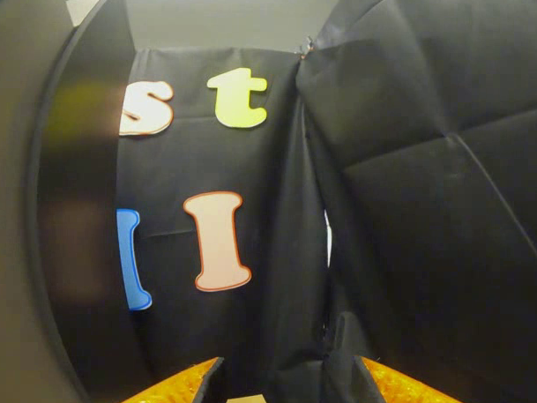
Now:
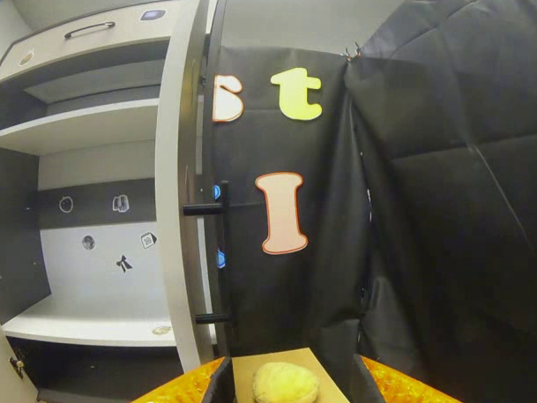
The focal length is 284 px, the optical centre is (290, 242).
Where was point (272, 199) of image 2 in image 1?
[205, 225]
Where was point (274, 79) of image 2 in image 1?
[211, 82]
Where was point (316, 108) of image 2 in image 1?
[260, 112]
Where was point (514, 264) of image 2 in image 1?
[522, 314]
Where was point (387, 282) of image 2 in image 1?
[353, 317]
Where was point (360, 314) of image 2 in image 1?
[322, 355]
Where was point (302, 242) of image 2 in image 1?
[245, 274]
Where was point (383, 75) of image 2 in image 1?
[335, 65]
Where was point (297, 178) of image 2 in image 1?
[235, 198]
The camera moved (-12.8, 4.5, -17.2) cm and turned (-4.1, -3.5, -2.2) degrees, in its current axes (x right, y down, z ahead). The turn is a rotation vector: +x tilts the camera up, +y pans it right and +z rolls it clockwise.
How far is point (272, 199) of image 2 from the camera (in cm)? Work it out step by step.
Same point in image 1: (205, 225)
Lens distortion: too large to triangulate
Estimated depth ≈ 95.6 cm
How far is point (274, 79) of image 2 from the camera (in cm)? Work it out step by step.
Same point in image 1: (211, 82)
Lens distortion: too large to triangulate
Estimated depth ≈ 91.6 cm
